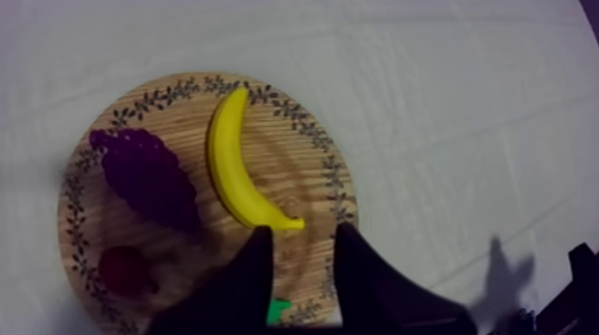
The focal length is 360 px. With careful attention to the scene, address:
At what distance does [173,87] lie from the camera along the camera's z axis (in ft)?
1.201

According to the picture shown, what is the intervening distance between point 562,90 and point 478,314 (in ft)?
1.682

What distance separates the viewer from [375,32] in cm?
47.0

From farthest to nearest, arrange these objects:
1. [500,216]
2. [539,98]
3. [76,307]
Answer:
[539,98]
[500,216]
[76,307]

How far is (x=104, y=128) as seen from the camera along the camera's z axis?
33.6cm

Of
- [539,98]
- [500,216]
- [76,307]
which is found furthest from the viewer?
[539,98]

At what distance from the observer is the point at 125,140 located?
0.310 metres

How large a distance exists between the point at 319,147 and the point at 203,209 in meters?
0.150

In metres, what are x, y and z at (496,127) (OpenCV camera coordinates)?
(0.317, -0.065, 0.504)

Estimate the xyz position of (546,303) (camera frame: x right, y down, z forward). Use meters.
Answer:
(0.437, 0.240, 0.478)

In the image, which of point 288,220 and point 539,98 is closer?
point 288,220

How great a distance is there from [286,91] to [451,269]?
320 millimetres

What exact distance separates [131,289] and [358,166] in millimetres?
291

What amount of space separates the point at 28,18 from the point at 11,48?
0.148 feet

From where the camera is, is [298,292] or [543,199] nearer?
[298,292]

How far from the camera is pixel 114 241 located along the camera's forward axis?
13.00 inches

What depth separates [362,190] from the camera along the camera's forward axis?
42.2cm

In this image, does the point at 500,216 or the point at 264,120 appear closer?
the point at 264,120

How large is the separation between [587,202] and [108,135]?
0.834 m

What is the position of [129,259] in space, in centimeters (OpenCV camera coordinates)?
(-16.3, 8.8, 30.2)

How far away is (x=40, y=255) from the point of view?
306 mm

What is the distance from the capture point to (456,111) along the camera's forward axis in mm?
485

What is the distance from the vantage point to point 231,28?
1.335ft
